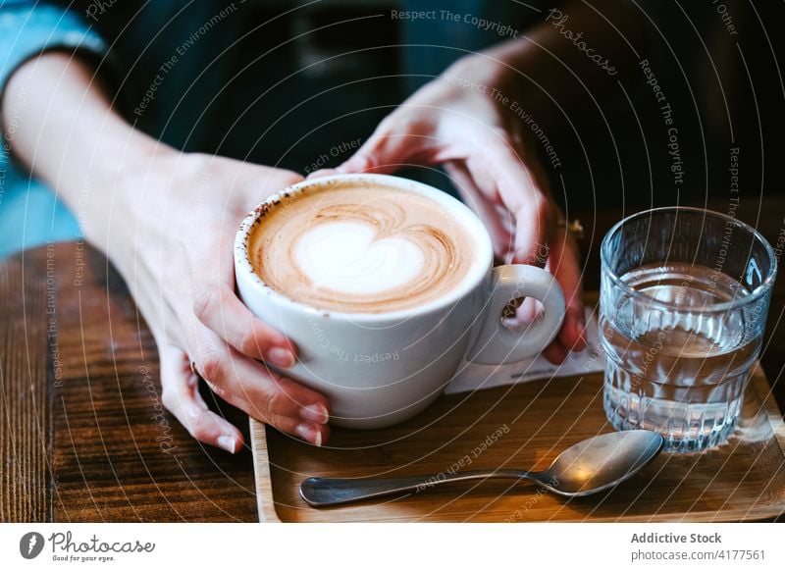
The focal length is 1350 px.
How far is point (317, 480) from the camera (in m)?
0.506
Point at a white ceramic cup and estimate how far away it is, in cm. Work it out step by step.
Position in the image: (402, 339)
Edges: (261, 319), (561, 316)
Size in the image = sqrt((561 - 261)^2 + (319 - 316)^2) = 300 px
Physical size: about 11.2 cm
Distance from the camera = focal length * physical size / size in the image = 1350 * 11.2 / 300 = 50.4 cm
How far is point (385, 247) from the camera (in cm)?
52.6
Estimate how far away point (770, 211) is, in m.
0.643
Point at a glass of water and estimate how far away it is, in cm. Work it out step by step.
Position in the image: (682, 321)
Edges: (670, 450), (692, 209)
Size in the image = sqrt((692 - 670)^2 + (450 - 209)^2) = 242 px
Physical size: about 9.5 cm
Distance from the camera = focal length * physical size / size in the image = 1350 * 9.5 / 242 = 53.0 cm
